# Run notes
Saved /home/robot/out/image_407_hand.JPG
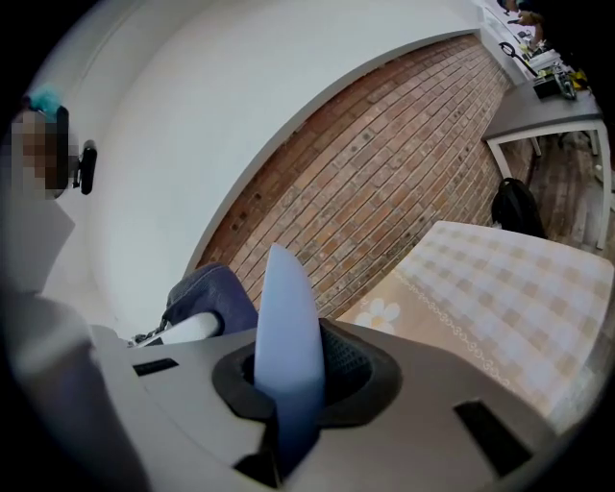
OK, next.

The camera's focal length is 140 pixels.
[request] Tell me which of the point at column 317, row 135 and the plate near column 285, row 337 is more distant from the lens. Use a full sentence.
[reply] In this photo, of the point at column 317, row 135 and the plate near column 285, row 337, the more distant one is the point at column 317, row 135.
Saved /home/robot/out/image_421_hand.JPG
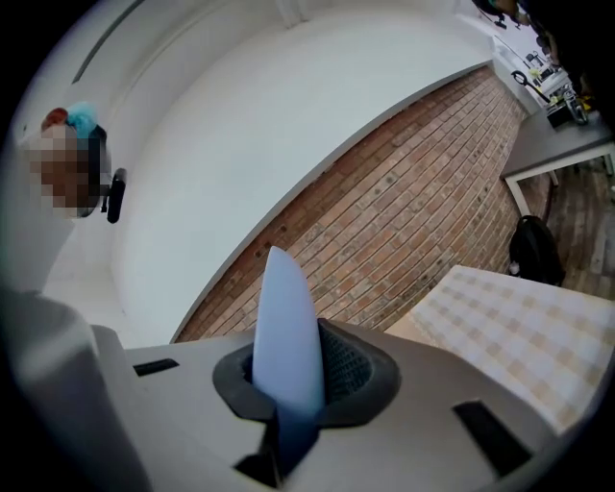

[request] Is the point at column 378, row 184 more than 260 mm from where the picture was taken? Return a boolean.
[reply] true
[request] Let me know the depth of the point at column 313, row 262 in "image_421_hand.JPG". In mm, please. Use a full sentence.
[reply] The point at column 313, row 262 in "image_421_hand.JPG" lies at roughly 717 mm from the camera.
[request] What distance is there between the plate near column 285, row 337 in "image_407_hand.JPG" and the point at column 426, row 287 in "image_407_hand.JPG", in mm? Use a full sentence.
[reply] The straight-line distance between the plate near column 285, row 337 in "image_407_hand.JPG" and the point at column 426, row 287 in "image_407_hand.JPG" is 494 mm.
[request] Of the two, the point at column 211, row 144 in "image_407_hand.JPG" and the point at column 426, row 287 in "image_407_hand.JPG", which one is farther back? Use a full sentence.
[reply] Comparing how far the point at column 211, row 144 in "image_407_hand.JPG" and the point at column 426, row 287 in "image_407_hand.JPG" are from the camera, the farther is the point at column 211, row 144 in "image_407_hand.JPG".
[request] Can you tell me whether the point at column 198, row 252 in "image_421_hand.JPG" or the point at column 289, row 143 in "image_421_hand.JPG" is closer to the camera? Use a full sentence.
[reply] Measured from the camera, the closer of the point at column 198, row 252 in "image_421_hand.JPG" and the point at column 289, row 143 in "image_421_hand.JPG" is the point at column 289, row 143 in "image_421_hand.JPG".
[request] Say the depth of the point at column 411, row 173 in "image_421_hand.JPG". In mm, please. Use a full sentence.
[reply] Along the camera's viewing axis, the point at column 411, row 173 in "image_421_hand.JPG" is 612 mm out.
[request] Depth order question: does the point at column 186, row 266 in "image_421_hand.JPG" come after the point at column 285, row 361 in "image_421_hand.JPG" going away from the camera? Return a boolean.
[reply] true
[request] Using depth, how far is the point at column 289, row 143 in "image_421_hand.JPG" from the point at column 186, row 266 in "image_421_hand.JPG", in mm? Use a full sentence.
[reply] The segment joining the point at column 289, row 143 in "image_421_hand.JPG" and the point at column 186, row 266 in "image_421_hand.JPG" has a length of 878 mm.
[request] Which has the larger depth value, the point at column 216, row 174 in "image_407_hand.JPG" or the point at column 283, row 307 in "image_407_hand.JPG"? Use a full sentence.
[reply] Of the point at column 216, row 174 in "image_407_hand.JPG" and the point at column 283, row 307 in "image_407_hand.JPG", the one sitting further away is the point at column 216, row 174 in "image_407_hand.JPG".
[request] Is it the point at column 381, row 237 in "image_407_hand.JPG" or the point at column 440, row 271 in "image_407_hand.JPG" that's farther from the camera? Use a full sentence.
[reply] Of the point at column 381, row 237 in "image_407_hand.JPG" and the point at column 440, row 271 in "image_407_hand.JPG", the more remote from the camera is the point at column 381, row 237 in "image_407_hand.JPG".
